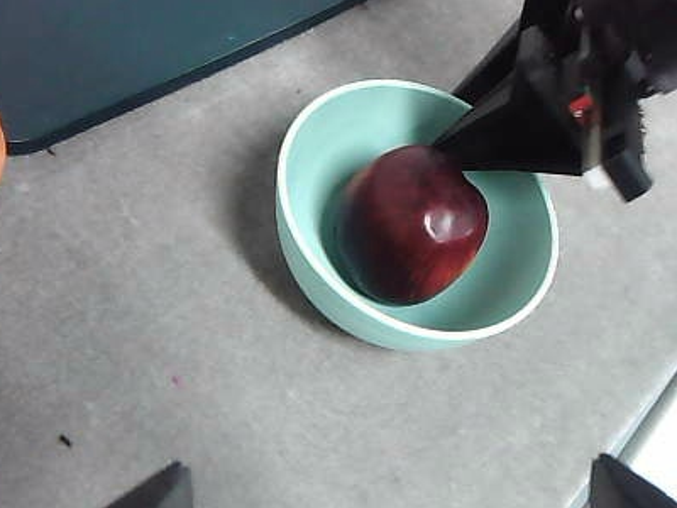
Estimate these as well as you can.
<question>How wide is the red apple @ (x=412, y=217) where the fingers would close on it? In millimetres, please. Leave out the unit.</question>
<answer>65</answer>
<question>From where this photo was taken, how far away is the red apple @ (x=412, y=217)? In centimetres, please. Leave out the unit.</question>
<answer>30.5</answer>
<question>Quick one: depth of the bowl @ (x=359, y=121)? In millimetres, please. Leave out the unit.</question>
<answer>342</answer>
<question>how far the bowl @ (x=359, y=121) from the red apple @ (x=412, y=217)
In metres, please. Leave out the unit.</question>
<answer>0.064</answer>
